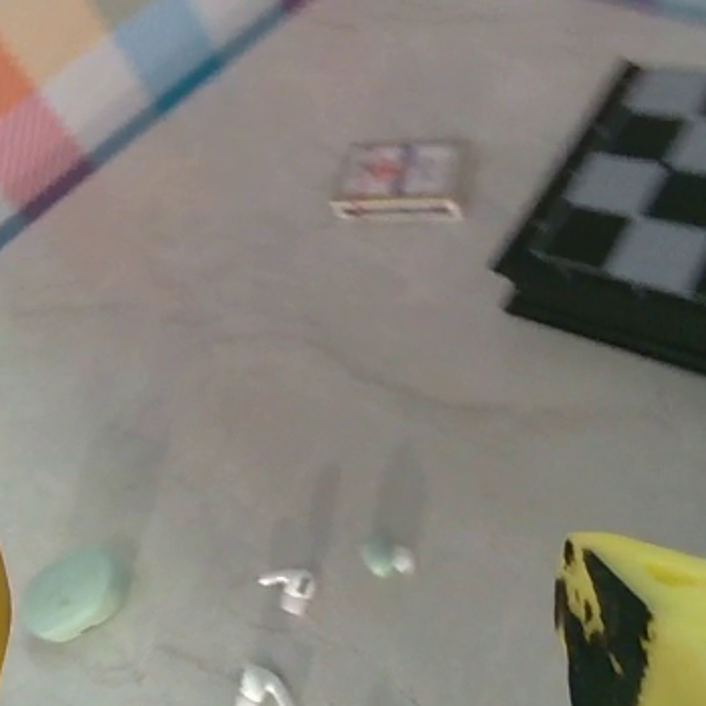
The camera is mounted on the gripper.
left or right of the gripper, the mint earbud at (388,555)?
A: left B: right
B: right
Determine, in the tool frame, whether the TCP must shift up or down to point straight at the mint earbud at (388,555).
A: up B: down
B: down
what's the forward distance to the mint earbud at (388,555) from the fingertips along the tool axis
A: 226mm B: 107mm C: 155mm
A: 226mm
